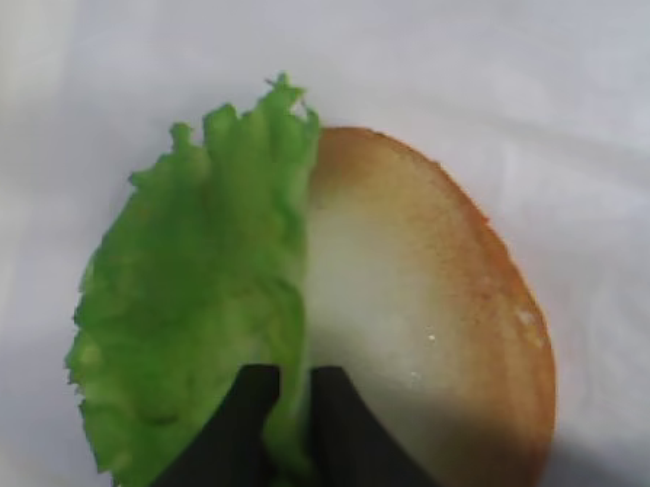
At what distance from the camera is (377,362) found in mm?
142

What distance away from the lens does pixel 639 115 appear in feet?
0.45

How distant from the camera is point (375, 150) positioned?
14.1cm

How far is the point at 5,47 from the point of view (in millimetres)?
191

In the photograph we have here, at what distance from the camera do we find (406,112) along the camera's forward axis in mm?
154

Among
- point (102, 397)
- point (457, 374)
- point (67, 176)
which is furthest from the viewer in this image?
point (67, 176)

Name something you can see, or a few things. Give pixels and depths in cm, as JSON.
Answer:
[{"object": "lettuce", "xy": [194, 308], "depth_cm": 15.2}]

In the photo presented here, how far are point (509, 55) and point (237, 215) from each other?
0.06 m

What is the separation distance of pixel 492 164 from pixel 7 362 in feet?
0.48

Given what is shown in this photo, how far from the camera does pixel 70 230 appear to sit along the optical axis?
191mm

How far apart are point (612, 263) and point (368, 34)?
70 mm

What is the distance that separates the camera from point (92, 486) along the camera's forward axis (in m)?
0.19

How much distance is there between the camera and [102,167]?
7.30 inches

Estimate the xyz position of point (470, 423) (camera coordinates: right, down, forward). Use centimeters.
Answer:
(2.8, 3.4, 13.6)

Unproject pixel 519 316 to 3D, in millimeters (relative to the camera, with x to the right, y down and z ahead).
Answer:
(36, 14, 134)

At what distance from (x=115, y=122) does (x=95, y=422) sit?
0.08m

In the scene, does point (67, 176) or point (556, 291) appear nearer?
point (556, 291)

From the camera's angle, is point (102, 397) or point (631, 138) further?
point (102, 397)
